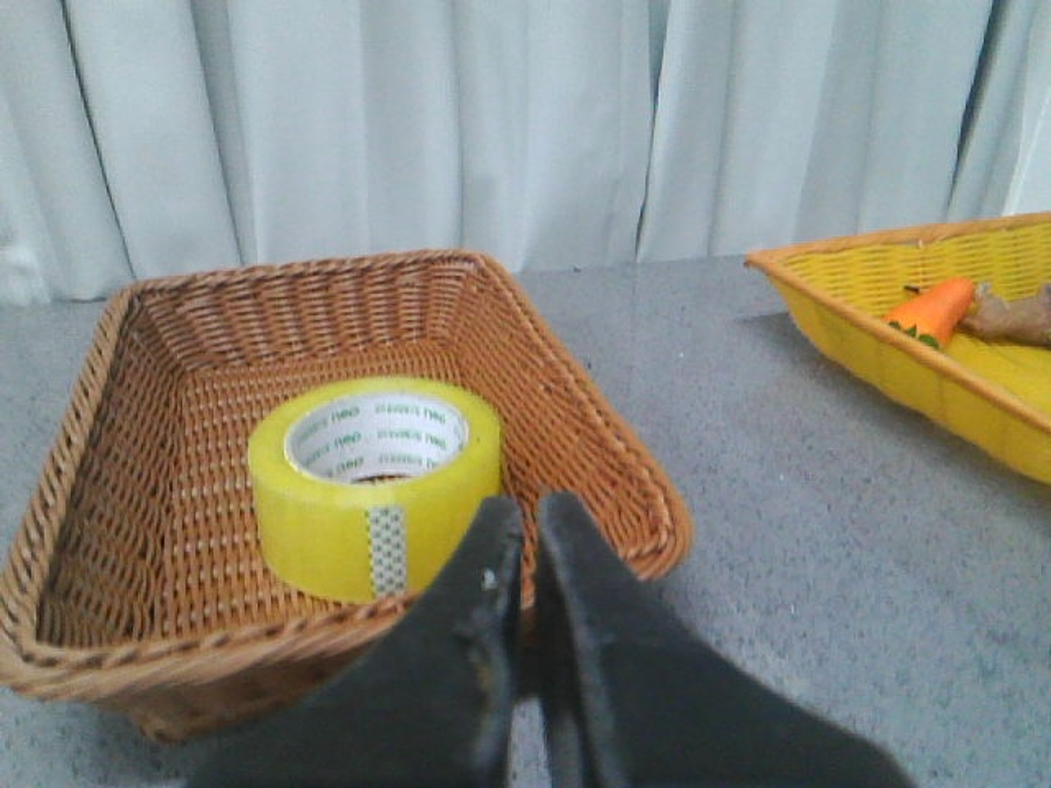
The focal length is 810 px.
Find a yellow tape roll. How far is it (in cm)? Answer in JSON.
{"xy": [373, 468], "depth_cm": 41.7}
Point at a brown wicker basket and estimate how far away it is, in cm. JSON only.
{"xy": [143, 608], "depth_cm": 33.5}
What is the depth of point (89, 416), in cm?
37.5
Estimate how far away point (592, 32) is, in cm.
62.9
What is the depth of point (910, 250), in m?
0.62
